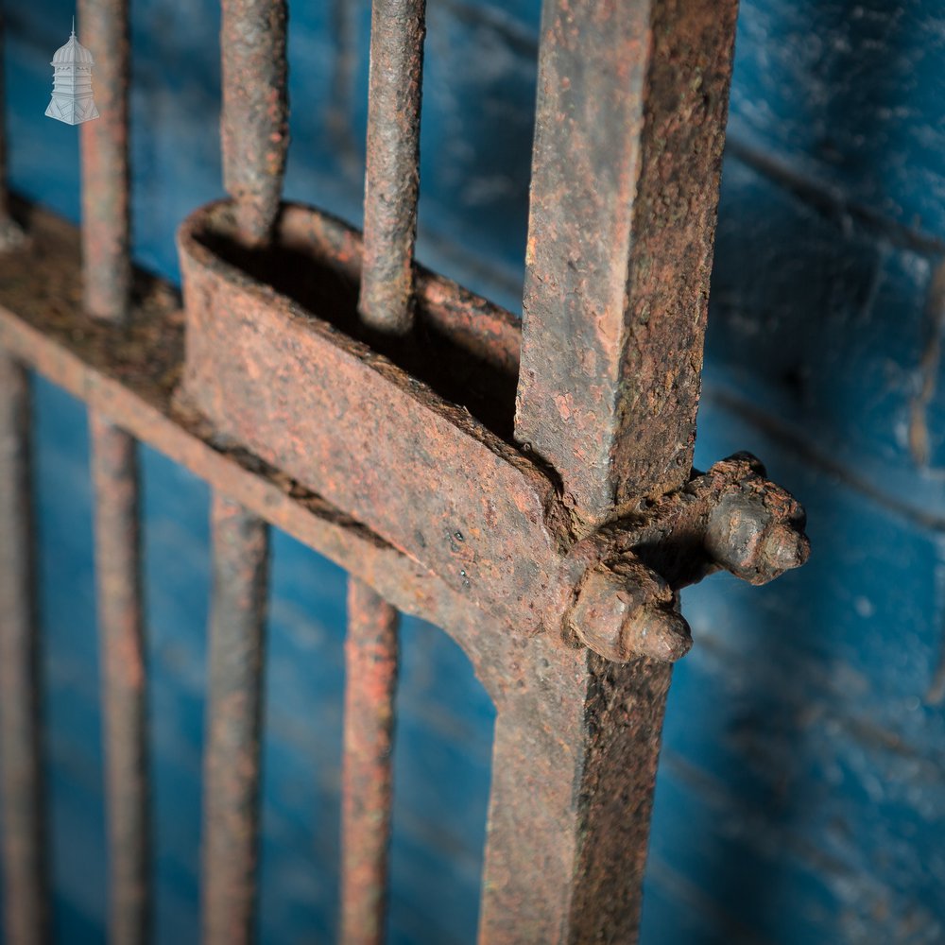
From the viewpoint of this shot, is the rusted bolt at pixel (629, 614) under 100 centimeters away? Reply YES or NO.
YES
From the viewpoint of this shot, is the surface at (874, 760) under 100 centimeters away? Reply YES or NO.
YES
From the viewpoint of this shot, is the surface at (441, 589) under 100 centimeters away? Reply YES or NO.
YES
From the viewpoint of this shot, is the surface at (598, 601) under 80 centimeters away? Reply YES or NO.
YES
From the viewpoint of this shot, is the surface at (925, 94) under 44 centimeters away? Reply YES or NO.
NO
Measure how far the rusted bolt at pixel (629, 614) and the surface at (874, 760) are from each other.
It comes to 29.9 centimeters.
